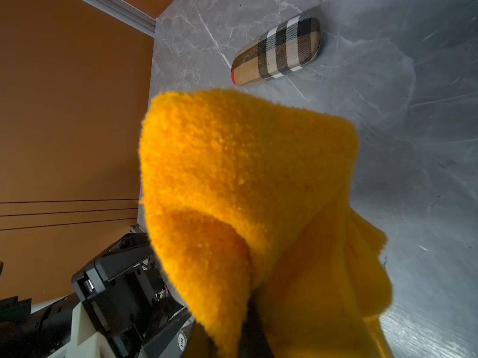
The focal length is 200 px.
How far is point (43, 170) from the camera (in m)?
0.615
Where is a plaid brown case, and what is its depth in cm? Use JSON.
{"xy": [283, 50], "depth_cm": 28.3}
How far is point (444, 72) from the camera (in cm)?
19.2
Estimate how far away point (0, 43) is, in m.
0.529
